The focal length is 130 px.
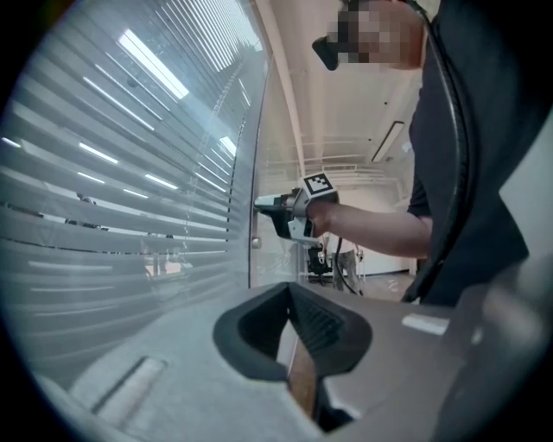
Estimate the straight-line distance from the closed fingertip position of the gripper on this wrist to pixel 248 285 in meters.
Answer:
0.250

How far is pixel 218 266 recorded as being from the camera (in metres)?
0.232

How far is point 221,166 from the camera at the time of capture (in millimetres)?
249

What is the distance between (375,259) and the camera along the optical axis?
2787 millimetres

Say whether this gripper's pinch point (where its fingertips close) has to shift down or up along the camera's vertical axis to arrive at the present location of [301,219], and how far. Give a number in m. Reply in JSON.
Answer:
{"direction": "up", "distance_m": 0.052}

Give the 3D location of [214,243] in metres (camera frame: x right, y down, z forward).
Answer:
(-0.124, 0.045, 0.229)

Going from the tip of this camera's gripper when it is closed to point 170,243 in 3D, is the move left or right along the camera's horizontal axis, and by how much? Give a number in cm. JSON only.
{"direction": "left", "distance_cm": 15.6}

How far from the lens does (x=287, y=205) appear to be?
0.289m

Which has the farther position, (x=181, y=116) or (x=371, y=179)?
(x=371, y=179)

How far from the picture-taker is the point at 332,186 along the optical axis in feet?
0.870

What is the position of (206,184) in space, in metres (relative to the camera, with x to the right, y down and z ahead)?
(-0.133, -0.063, 0.214)

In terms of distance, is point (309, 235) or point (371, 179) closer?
point (309, 235)

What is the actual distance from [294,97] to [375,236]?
2.517m

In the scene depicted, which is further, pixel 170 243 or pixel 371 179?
pixel 371 179

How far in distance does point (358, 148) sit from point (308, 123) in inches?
53.95

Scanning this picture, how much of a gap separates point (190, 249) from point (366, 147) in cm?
365.8

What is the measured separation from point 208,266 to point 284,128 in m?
1.046

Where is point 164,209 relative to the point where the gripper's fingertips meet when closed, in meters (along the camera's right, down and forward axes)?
(-0.159, -0.066, 0.028)

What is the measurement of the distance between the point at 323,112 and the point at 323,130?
437mm

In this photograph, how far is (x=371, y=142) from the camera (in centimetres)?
234.2

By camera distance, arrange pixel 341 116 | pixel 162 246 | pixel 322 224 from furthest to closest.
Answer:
pixel 341 116 > pixel 322 224 > pixel 162 246

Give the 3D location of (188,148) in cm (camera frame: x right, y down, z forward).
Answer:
(-14.6, -11.2, 16.8)

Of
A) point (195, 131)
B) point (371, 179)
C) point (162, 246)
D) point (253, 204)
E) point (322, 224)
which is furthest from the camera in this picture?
point (371, 179)

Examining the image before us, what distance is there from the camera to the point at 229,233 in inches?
10.65

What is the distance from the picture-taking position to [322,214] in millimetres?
260

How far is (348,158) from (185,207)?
12.182 ft

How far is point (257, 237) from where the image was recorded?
0.334 m
